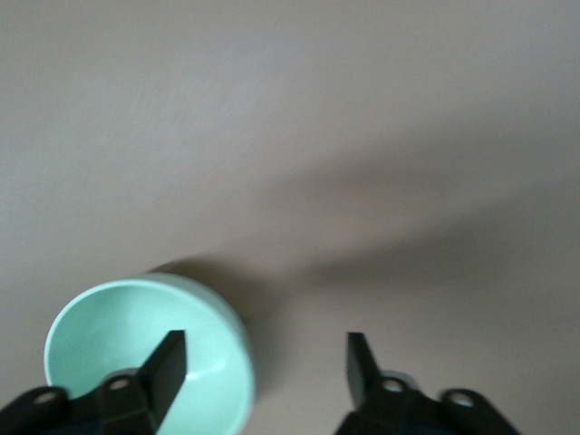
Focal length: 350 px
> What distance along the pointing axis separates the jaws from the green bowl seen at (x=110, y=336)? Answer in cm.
8.4 cm
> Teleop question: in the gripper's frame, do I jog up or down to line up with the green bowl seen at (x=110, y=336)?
Down
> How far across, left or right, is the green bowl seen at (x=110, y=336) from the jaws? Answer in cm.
Left by 11.9 cm
